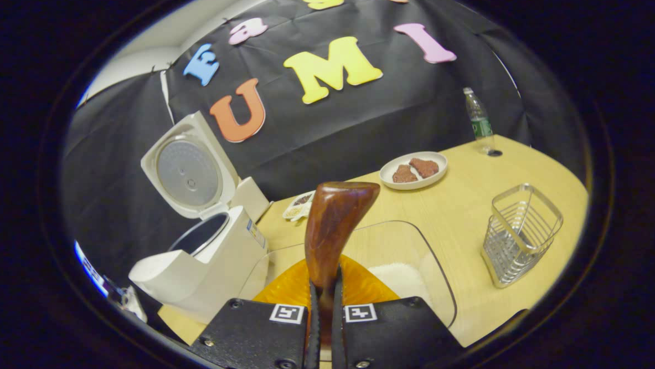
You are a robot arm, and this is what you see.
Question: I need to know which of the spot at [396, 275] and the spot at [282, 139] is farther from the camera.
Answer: the spot at [282, 139]

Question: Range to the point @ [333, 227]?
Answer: 0.08 m

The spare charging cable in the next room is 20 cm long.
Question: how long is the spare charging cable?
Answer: The spare charging cable is 20 cm long.

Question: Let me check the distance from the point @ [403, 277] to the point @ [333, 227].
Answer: 0.17 m

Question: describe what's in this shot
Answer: A gripper holds a glossy brown handle over a light wood table with an open white rice cooker, a plate of meat-like pieces, a bottle and a wire basket, with colourful letters on a black backdrop.

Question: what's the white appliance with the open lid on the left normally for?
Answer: cooking rice

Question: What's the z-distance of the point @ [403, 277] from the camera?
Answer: 0.17 m

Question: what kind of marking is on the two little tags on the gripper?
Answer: Each has a black and white square marker pattern.

